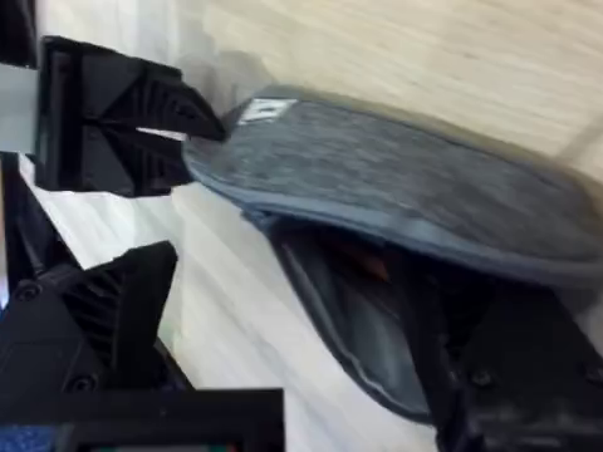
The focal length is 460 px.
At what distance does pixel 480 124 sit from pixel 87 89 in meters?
0.236

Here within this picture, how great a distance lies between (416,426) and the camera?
11.53 inches

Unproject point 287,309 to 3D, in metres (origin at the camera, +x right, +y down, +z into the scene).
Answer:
(-0.012, 0.065, 0.361)

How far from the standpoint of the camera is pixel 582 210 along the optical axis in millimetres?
184

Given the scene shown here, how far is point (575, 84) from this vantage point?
7.70 inches

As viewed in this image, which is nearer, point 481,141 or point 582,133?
point 582,133

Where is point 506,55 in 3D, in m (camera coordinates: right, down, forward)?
(0.093, -0.077, 0.212)

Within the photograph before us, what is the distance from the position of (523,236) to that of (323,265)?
9.0 cm

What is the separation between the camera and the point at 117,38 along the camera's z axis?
471 millimetres

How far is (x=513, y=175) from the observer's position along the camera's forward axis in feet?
0.622

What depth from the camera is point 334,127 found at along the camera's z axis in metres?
0.223

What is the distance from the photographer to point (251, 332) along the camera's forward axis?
401 millimetres

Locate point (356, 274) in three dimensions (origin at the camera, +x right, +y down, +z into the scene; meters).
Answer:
(0.026, 0.024, 0.226)

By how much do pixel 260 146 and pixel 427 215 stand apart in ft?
0.350

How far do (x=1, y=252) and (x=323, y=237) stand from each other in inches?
60.48

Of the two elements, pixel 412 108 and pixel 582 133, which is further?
pixel 412 108

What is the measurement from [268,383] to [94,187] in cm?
22.0

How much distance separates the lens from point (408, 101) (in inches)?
9.88

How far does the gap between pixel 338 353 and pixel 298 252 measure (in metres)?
0.048

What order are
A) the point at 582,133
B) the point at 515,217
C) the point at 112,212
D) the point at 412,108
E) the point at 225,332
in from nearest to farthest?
the point at 515,217 → the point at 582,133 → the point at 412,108 → the point at 225,332 → the point at 112,212

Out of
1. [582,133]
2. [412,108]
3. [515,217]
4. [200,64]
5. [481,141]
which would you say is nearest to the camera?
[515,217]

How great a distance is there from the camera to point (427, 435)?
289 millimetres

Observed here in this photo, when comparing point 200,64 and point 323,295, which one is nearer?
point 323,295
